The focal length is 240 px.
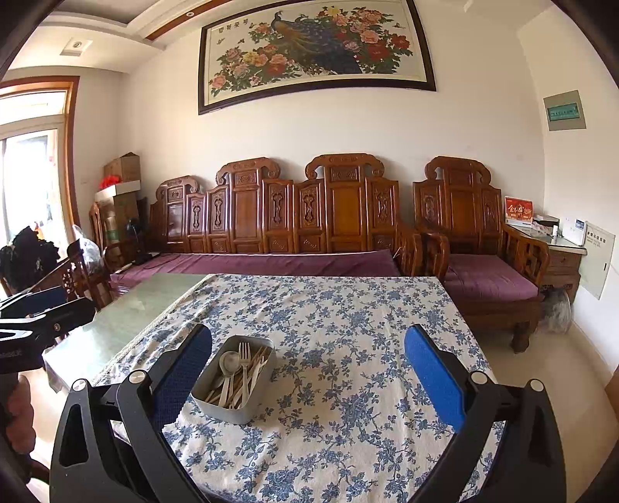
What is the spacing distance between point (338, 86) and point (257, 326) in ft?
5.16

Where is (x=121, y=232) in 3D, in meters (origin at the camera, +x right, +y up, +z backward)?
(-1.650, 0.252, -1.620)

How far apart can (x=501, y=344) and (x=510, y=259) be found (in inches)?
23.61

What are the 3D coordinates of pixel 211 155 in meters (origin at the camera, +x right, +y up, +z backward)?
(-0.777, 0.848, -1.664)

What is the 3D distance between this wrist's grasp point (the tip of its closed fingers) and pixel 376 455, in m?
0.34

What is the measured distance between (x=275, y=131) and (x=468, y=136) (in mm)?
1395

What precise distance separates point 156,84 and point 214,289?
88.58 inches

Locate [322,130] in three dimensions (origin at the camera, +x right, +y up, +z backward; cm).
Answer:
(10.1, 89.6, -145.5)

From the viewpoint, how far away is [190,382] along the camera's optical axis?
0.09 m

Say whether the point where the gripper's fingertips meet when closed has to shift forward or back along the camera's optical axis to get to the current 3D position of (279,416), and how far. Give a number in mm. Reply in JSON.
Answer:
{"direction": "forward", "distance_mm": 248}

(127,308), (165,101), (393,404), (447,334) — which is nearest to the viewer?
(393,404)

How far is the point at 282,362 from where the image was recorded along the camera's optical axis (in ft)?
1.70

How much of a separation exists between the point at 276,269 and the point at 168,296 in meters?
0.65

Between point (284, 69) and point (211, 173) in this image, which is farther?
point (211, 173)

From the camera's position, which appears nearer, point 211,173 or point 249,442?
point 249,442

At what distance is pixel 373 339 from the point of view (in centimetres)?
57.7

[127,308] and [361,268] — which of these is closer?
[127,308]

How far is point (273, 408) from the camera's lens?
39.6cm

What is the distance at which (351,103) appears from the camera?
134.7 cm

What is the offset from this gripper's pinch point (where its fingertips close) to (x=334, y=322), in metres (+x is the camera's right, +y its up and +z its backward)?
(0.073, -0.138, -0.529)

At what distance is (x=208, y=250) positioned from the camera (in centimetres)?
177.3

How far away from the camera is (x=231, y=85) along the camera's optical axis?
1415mm

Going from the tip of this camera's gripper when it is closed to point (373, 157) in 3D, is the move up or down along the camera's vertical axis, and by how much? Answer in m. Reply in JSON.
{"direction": "up", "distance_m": 0.712}

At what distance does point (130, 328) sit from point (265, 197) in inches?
48.98

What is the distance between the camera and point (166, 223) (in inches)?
72.91

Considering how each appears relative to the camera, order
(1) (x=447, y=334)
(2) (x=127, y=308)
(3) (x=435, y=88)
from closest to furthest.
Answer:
1. (1) (x=447, y=334)
2. (2) (x=127, y=308)
3. (3) (x=435, y=88)

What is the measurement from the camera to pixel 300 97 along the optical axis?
1.40 m
